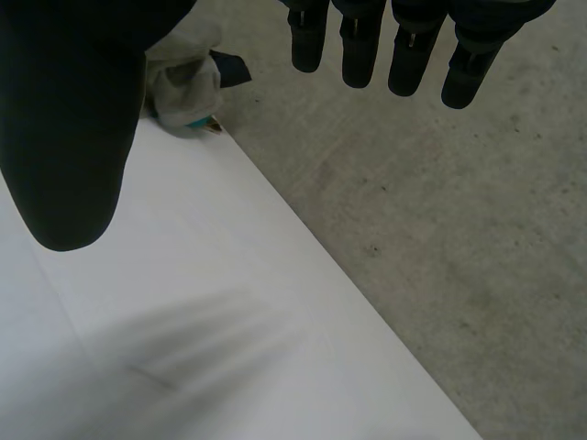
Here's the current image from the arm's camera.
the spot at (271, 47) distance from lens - 803 millimeters
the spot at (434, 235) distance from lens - 649 millimeters
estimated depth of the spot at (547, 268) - 574 millimeters
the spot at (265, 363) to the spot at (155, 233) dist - 169 millimeters
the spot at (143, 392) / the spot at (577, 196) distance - 650 millimeters
